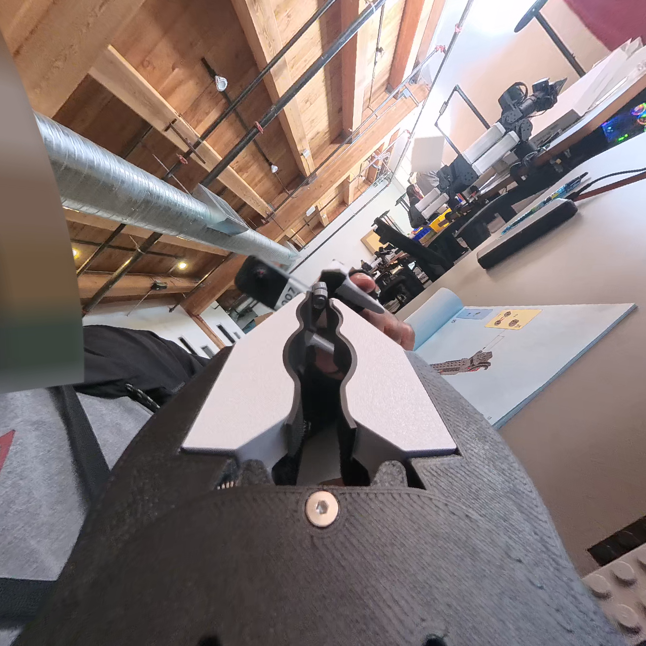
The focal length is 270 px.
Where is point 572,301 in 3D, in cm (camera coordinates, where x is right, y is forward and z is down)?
(20.7, 22.5, -1.8)

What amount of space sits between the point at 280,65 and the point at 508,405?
393.7 centimetres

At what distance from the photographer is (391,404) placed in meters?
0.076

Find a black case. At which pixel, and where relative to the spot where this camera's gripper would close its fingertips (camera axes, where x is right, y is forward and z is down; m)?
(524, 234), offset (0.297, 0.245, -0.116)

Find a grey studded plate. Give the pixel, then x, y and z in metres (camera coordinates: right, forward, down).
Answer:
[622,598], at (0.087, 0.079, 0.080)

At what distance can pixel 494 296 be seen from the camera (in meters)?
0.340

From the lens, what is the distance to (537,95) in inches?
40.63

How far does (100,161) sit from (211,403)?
241.5cm

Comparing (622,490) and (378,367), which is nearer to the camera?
(378,367)

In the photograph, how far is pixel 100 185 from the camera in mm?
1811

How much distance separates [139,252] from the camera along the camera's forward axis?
11.195 feet

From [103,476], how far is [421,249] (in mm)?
1396

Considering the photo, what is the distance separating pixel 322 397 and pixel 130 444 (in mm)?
322

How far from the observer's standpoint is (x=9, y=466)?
191mm

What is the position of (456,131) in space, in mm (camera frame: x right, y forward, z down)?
(2106, 4269, -3018)

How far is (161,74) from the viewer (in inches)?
96.44

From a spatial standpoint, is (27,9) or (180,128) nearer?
(27,9)

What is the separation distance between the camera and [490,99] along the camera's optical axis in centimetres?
435.0

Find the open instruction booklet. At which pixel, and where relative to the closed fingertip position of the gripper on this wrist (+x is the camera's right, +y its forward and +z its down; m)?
(531, 353), offset (0.162, 0.056, 0.038)

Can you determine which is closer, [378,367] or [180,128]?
[378,367]
